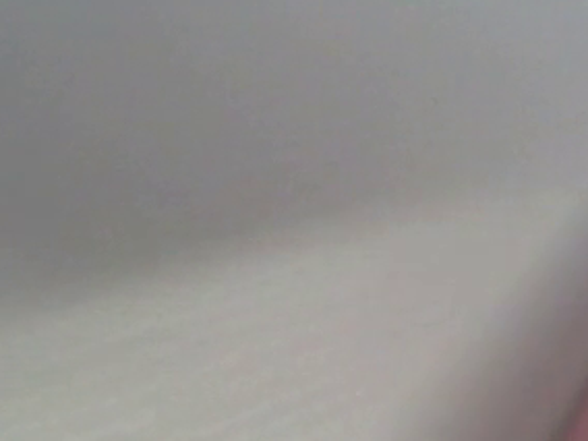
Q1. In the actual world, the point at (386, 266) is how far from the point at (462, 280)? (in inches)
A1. That's roughly 0.8 inches.

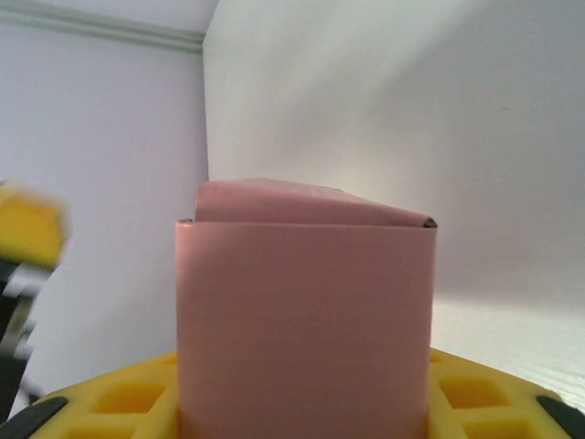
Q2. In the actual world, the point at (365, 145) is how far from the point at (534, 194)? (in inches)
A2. That's roughly 5.5 inches.

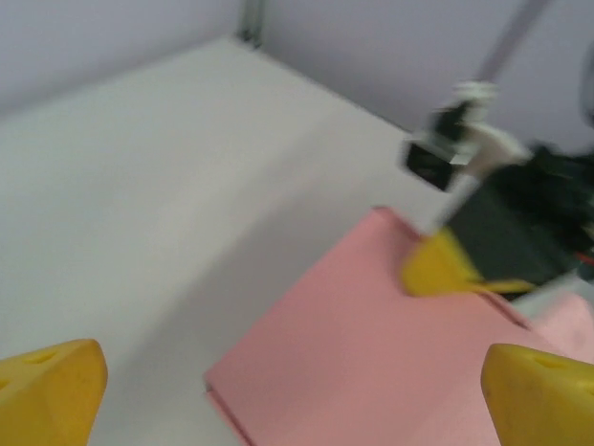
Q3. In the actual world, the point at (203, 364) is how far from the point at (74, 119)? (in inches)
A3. That's roughly 14.2 inches.

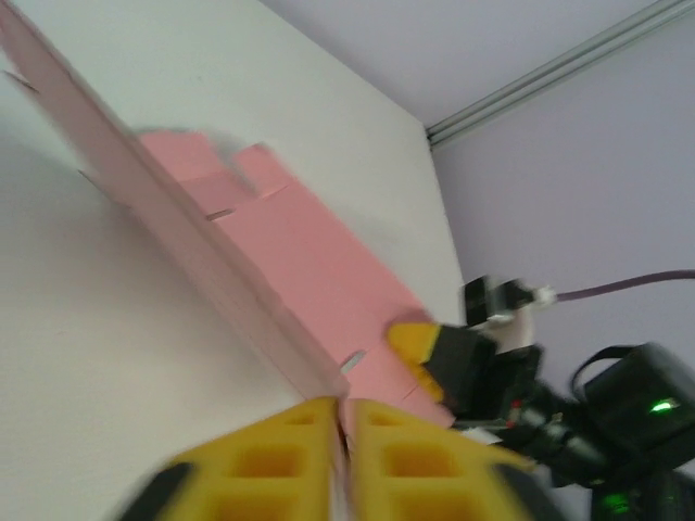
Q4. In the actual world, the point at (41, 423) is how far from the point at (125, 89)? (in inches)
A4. That's roughly 9.9 inches.

